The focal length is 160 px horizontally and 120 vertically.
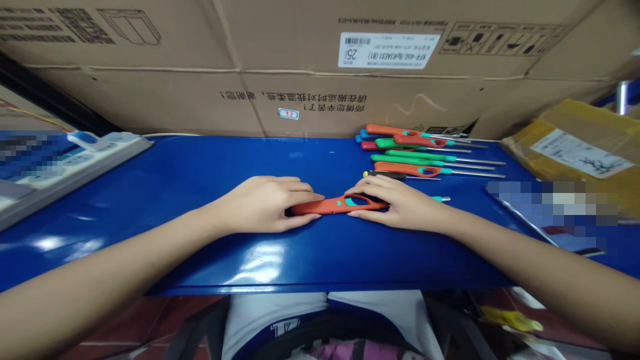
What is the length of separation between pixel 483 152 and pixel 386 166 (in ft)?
0.965

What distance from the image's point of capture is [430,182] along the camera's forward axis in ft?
1.037

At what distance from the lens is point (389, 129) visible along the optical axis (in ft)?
1.204

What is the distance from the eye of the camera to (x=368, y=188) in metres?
0.241

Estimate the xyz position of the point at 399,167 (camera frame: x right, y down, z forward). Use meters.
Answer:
(0.151, -0.032, 0.326)

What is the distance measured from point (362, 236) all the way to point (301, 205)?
0.362 feet

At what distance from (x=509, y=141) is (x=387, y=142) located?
1.049 feet

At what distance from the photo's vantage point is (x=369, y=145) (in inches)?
14.81

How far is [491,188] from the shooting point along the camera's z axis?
0.968 feet

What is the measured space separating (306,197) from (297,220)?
0.143ft

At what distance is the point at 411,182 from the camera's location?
1.020 ft

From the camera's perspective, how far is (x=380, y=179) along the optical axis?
10.10 inches

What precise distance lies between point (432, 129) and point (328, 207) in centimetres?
38.4

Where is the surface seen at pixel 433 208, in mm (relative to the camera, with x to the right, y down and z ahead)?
(137, 48, 204)

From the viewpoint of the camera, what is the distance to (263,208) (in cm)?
18.1

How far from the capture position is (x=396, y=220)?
0.222 meters

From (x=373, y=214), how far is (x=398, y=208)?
0.038 metres

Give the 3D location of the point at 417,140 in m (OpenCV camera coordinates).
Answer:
(0.201, -0.115, 0.351)
